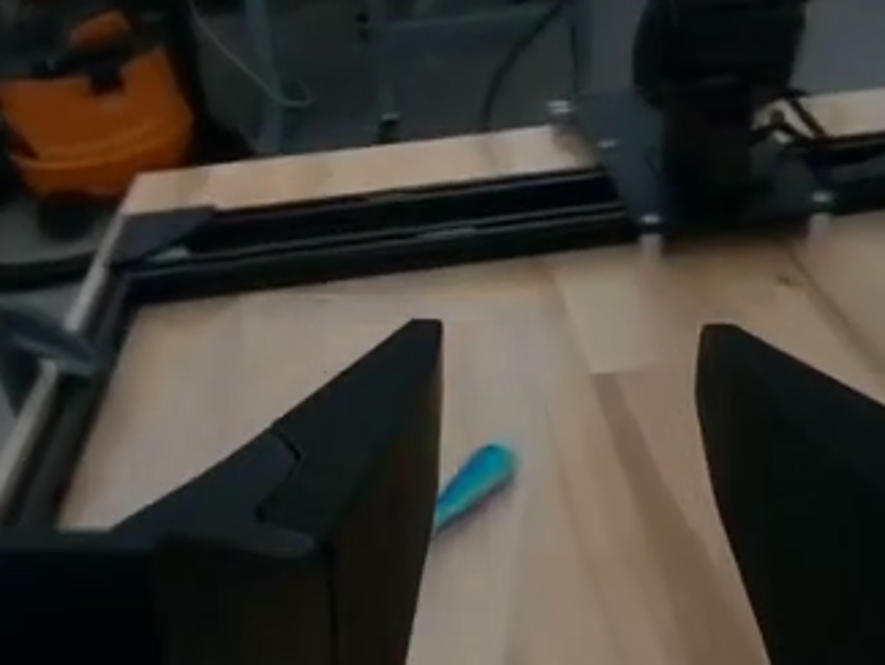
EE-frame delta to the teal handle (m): left 0.022, then down 0.179, then forward 0.220
